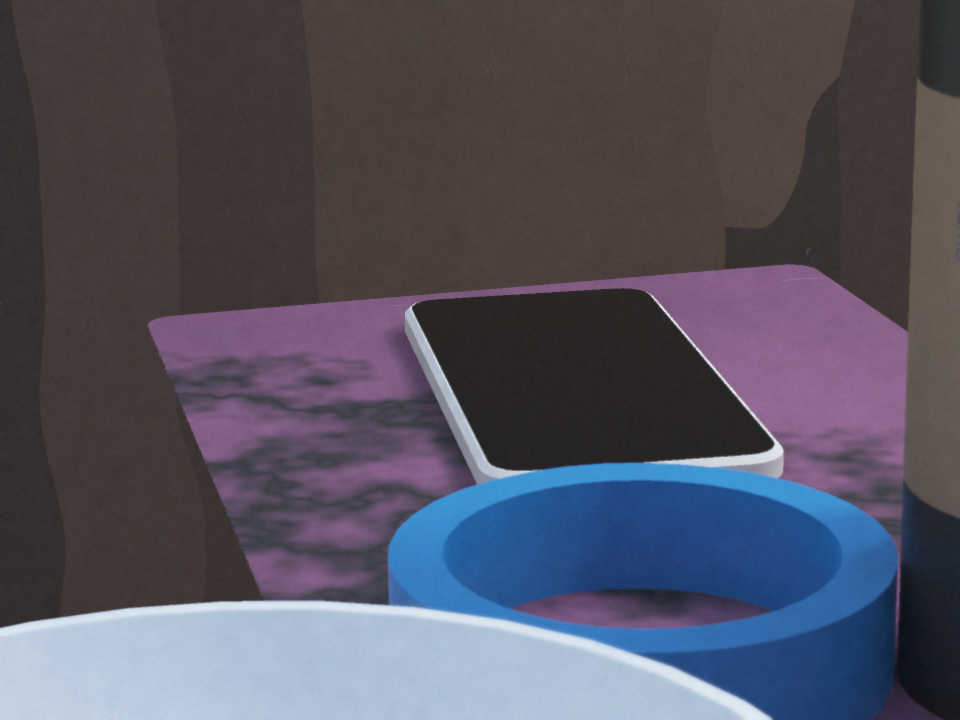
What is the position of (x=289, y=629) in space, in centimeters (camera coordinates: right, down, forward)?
(-2.9, 4.1, 38.2)

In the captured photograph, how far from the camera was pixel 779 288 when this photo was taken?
0.73m

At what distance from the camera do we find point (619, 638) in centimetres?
43.3

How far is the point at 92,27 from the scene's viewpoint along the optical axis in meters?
0.80

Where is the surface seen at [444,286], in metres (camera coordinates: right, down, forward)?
(-0.012, -0.025, 0.847)

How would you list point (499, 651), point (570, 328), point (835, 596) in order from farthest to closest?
point (570, 328) → point (835, 596) → point (499, 651)

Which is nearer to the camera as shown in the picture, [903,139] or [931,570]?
[931,570]

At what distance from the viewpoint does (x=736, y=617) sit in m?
0.50

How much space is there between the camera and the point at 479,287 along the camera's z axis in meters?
0.85

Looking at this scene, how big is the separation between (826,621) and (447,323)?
0.831ft

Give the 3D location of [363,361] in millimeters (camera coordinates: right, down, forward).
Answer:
(-32, 0, 671)

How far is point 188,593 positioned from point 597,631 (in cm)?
44.4

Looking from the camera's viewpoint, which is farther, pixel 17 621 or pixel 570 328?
pixel 17 621

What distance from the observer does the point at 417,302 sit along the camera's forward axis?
726mm

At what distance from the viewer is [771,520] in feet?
1.64

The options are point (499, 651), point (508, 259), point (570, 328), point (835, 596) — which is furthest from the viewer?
point (508, 259)

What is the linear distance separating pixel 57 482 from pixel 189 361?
184 mm

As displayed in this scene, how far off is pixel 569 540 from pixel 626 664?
151mm

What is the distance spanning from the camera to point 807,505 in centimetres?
49.4

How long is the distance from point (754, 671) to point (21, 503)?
0.46m

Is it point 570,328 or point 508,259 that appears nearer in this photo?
point 570,328

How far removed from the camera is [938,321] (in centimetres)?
43.7
